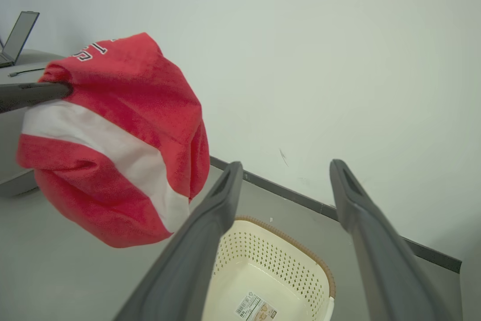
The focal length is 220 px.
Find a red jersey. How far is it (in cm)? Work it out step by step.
Position in the image: (119, 134)
Edge pixels: (47, 200), (189, 85)
Apparent span = √((189 − 47)² + (200 − 85)²) = 183 px
Physical span ≈ 13.9 cm
Depth = focal length × physical span / apparent span = 220 × 13.9 / 183 = 16.7 cm
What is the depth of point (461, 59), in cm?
36.7
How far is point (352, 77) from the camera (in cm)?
48.0
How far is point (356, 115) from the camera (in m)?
0.513
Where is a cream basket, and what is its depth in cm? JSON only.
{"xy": [261, 261], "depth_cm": 56.0}
